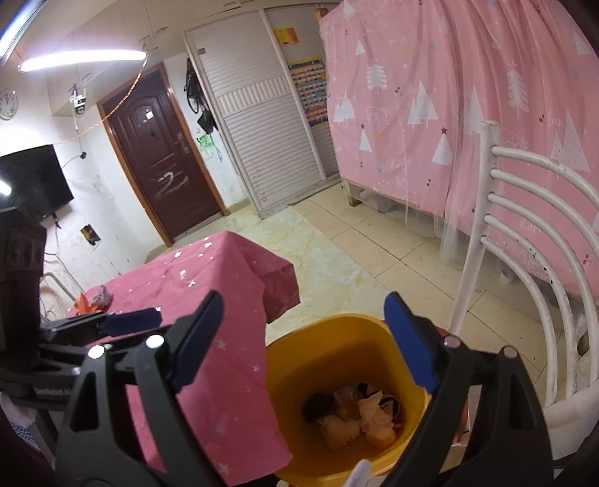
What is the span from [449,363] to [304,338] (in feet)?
0.93

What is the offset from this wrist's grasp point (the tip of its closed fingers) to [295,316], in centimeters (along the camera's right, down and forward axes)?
(-4.6, 37.6, 101.3)

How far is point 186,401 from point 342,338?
24.4cm

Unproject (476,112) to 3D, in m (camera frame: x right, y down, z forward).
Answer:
(0.679, -0.487, 0.615)

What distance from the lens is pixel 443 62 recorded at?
0.63m

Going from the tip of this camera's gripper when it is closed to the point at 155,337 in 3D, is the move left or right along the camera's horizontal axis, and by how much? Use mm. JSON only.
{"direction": "left", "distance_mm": 57}

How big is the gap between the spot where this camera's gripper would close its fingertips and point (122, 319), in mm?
155

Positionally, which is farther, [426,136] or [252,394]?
[426,136]

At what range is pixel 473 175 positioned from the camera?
0.74 meters

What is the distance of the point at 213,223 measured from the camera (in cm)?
259.8

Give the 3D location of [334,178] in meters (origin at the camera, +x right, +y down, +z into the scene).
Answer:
(0.311, -0.602, 2.323)

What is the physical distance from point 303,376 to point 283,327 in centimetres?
79.8

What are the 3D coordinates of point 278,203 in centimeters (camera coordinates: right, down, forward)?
(-24.4, -31.4, 221.7)

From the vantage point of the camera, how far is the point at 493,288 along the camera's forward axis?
31.74 inches

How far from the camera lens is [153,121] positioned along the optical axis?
6.344ft

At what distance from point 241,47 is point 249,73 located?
298mm

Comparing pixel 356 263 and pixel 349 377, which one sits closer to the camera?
pixel 349 377

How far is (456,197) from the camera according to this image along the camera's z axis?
84.9cm

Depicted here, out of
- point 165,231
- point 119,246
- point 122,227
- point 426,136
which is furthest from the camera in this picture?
point 165,231

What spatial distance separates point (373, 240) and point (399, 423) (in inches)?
48.00

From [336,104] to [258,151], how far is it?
842 millimetres

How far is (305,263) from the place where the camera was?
4.790 ft

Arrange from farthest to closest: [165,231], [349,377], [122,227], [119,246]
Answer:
[165,231], [122,227], [119,246], [349,377]

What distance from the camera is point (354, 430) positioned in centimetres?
29.1

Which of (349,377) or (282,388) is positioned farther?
(349,377)

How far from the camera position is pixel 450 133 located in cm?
77.2

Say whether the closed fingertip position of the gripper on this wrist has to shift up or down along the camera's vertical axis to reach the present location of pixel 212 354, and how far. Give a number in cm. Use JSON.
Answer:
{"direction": "down", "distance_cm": 8.0}
